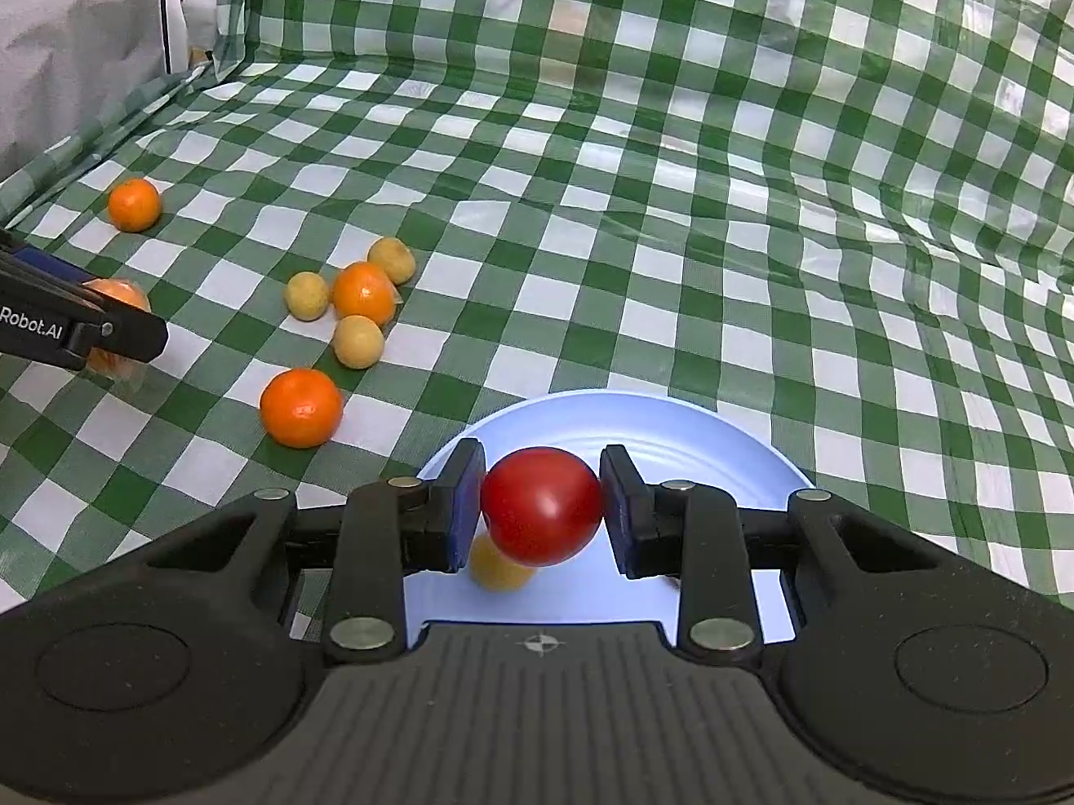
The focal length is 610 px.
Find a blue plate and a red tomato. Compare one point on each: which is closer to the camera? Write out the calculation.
Blue plate: pixel (700, 453), depth ≈ 28.6 cm
Red tomato: pixel (543, 506), depth ≈ 12.7 cm
Compare the depths: 12.7 < 28.6
Closer to the camera: red tomato
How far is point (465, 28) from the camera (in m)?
0.527
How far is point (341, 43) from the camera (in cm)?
54.9
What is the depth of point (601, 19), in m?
0.505
